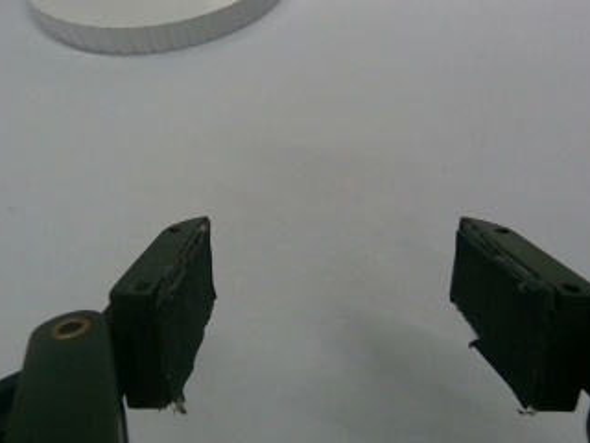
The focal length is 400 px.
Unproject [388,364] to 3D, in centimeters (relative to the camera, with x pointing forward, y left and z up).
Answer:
(13.0, -3.0, -4.6)

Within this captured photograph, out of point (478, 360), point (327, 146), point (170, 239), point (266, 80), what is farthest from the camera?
point (266, 80)

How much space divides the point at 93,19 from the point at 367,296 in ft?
0.67

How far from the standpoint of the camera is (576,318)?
65 mm

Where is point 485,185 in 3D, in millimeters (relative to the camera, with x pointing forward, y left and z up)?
(165, -79, 15)

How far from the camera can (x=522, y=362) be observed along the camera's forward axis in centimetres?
7.2

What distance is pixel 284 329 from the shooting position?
0.449ft

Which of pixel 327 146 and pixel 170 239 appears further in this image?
pixel 327 146

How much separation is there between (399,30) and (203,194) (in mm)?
146

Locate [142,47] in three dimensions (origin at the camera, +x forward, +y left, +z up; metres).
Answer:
(0.217, 0.083, 0.095)

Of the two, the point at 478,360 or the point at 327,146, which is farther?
the point at 327,146

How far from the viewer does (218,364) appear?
13.2 cm

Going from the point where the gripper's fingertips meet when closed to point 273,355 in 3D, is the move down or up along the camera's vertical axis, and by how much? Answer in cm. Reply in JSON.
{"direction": "down", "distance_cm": 3.8}

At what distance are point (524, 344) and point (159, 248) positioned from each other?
2.84 inches

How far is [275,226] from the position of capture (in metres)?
0.16

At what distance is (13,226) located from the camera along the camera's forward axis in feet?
0.54

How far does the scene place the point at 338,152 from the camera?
17.7 cm

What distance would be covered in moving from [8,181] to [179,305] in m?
0.15

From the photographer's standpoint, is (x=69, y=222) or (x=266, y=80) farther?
(x=266, y=80)

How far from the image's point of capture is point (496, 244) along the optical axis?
0.08 m

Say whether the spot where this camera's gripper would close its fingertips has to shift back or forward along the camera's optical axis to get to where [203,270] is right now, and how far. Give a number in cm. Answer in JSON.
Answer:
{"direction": "back", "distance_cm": 2.2}

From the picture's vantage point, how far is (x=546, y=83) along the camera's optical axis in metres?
0.20

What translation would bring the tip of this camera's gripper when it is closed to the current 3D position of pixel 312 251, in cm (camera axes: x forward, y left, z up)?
(4.0, 0.3, -0.5)

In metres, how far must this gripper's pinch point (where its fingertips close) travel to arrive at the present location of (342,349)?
0.04

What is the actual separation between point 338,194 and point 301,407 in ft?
0.27

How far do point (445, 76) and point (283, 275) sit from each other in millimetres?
134

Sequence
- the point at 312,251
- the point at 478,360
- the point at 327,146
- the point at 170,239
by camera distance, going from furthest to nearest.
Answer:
the point at 327,146 → the point at 312,251 → the point at 478,360 → the point at 170,239
